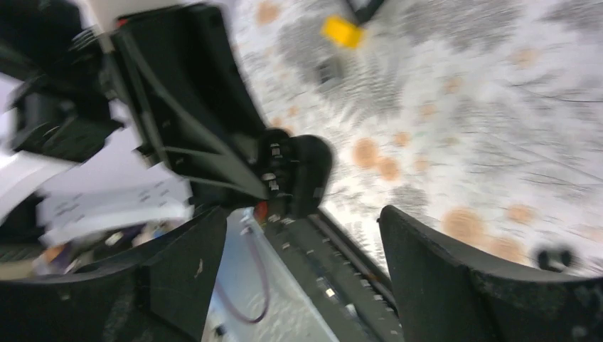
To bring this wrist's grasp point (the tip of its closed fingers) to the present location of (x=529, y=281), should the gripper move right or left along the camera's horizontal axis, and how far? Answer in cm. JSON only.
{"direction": "right", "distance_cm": 4.1}

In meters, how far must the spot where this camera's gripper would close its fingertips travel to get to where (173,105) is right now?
0.10

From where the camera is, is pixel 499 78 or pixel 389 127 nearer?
pixel 499 78

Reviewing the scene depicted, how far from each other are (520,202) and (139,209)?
0.48 meters

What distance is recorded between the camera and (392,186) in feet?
1.21

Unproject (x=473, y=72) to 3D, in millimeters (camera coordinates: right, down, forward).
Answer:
(160, -96, 287)

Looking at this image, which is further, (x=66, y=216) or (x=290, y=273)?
(x=290, y=273)

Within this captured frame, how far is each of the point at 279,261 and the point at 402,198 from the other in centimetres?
30.4

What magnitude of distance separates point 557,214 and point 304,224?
338 millimetres

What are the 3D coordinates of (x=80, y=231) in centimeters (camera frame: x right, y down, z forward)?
(-31.9, 8.2, 43.4)

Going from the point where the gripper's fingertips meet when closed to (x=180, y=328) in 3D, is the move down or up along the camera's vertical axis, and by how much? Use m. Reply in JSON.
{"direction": "down", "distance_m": 0.030}

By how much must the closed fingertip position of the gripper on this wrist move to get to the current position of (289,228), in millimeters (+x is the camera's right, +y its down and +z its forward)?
(-26, 77, 395)

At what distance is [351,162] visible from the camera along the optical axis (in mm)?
420

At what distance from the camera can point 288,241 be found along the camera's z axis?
550mm

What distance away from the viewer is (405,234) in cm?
11.2

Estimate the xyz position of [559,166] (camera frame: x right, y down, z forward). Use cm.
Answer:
(20.2, -0.6, 24.1)

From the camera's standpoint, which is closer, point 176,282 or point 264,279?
point 176,282

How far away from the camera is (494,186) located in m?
0.28

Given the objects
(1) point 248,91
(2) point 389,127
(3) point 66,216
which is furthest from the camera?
(3) point 66,216

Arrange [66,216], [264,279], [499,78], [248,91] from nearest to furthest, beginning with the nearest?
[248,91] < [499,78] < [66,216] < [264,279]

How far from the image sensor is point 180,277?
9.6 cm

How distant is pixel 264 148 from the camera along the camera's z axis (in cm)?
18.7

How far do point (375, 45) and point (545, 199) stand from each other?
244mm

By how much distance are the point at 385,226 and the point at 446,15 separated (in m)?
0.27

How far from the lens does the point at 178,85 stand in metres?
0.18

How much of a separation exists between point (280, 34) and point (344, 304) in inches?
17.80

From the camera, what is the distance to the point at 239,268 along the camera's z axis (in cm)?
72.6
